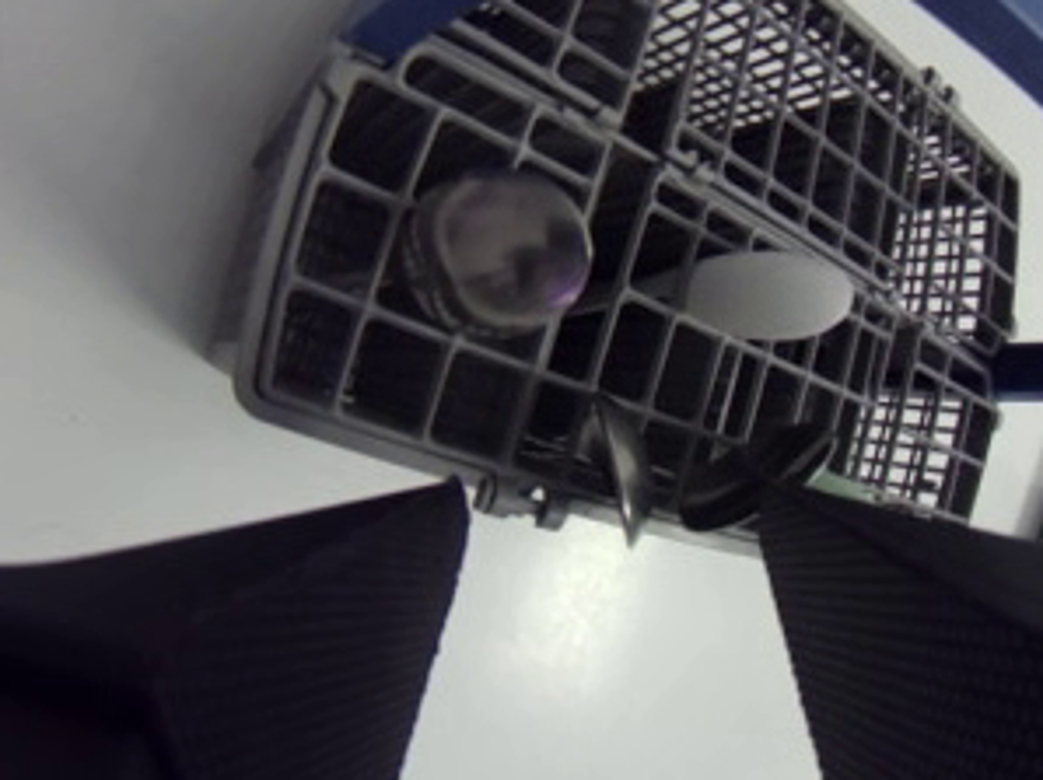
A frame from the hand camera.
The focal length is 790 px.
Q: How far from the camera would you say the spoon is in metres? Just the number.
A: 0.153
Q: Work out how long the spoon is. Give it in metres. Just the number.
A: 0.043
